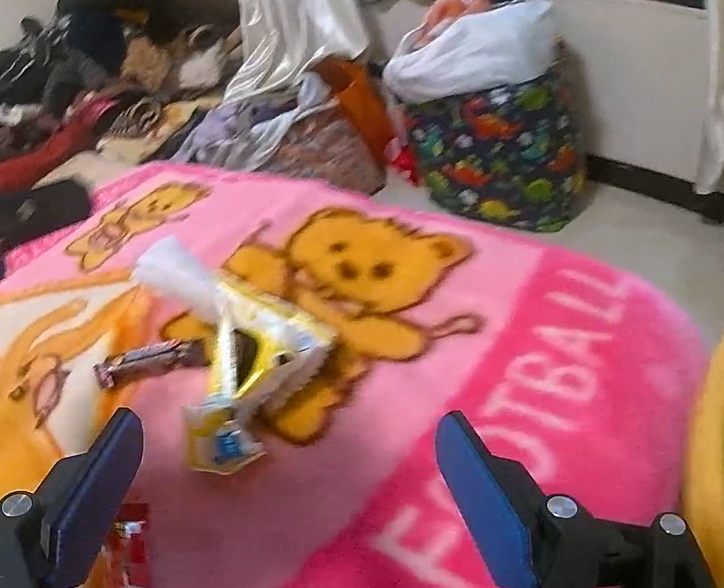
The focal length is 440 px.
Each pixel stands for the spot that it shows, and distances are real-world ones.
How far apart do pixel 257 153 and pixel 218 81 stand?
1.738 feet

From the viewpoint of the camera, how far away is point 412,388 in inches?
9.61

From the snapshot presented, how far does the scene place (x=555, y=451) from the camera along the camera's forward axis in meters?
0.195

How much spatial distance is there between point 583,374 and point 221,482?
211 mm

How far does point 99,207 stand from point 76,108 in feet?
3.338

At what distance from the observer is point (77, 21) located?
1.123 meters

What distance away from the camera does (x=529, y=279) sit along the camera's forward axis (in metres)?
0.289

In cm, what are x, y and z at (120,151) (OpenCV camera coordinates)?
(-83.9, -52.2, 131.3)

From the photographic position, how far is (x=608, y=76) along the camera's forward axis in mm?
1056

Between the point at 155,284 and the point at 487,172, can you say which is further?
the point at 487,172

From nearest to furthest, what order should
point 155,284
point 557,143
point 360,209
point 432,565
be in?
1. point 432,565
2. point 155,284
3. point 360,209
4. point 557,143

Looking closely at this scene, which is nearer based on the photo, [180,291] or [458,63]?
[180,291]

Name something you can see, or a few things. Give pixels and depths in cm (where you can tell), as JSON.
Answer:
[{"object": "blanket", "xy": [505, 335], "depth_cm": 26.2}, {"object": "yellow wrapper", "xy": [250, 363], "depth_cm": 23.4}, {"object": "yellow-rimmed bin", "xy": [717, 476]}]

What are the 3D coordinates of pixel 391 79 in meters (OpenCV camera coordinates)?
(0.093, -0.556, 1.038)

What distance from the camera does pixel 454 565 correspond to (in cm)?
16.0

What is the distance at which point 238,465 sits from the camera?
213 millimetres

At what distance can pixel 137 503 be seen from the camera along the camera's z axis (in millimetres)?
192

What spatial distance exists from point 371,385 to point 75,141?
5.115ft
